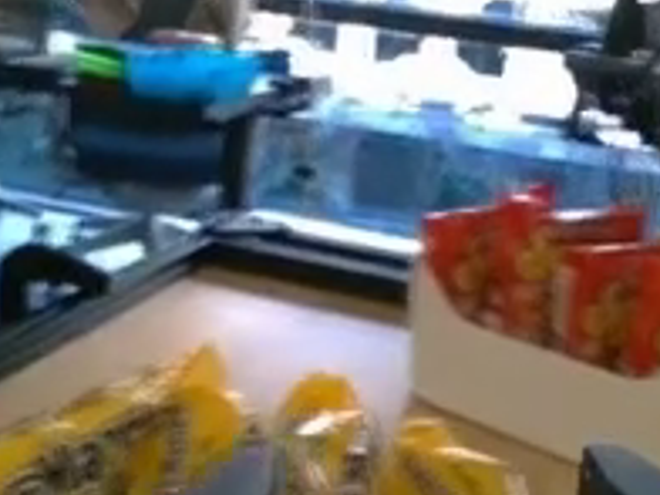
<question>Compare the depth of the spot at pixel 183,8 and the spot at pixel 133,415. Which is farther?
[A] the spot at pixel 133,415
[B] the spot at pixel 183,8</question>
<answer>[B] the spot at pixel 183,8</answer>
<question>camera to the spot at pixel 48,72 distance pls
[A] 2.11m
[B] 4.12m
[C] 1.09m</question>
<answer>[A] 2.11m</answer>
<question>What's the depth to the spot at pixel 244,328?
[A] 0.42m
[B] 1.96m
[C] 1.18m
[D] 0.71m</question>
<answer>[D] 0.71m</answer>
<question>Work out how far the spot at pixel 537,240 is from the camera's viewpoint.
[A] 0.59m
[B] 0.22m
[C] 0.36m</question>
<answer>[A] 0.59m</answer>
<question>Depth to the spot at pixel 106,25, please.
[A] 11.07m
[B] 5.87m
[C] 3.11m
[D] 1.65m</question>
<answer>[C] 3.11m</answer>
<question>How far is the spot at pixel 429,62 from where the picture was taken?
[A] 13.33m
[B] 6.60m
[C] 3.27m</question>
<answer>[C] 3.27m</answer>
